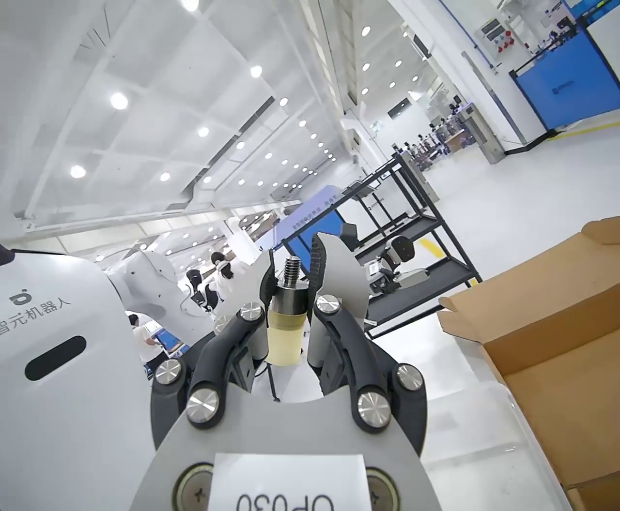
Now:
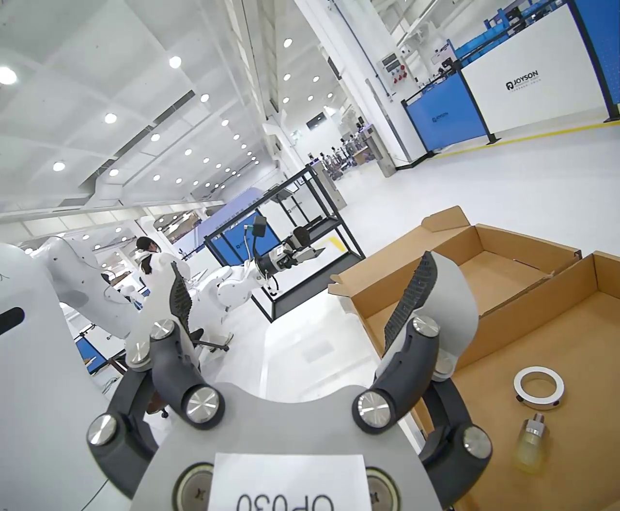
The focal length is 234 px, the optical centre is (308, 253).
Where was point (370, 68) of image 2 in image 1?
[467, 40]
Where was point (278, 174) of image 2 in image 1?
[356, 169]
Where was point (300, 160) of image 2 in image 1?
[380, 152]
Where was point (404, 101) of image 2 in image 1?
[513, 72]
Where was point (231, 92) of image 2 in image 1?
[309, 92]
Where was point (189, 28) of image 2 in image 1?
[268, 34]
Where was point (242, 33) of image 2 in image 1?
[318, 29]
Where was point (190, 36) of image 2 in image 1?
[269, 42]
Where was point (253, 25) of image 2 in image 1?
[329, 19]
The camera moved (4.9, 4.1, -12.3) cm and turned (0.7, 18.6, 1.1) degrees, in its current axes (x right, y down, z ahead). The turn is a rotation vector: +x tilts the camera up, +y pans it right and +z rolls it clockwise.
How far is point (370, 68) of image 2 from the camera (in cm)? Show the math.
Same point in image 1: (467, 40)
Lens distortion: too large to triangulate
Depth ≈ 265.9 cm
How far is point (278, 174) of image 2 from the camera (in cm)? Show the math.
Same point in image 1: (356, 169)
Lens distortion: small
With the camera's turn undone = (356, 169) rotated by (-0.7, -18.6, -1.1) degrees = (278, 173)
Shift in y = 173 - 174 = -1 px, too small to triangulate
Depth ≈ 610.2 cm
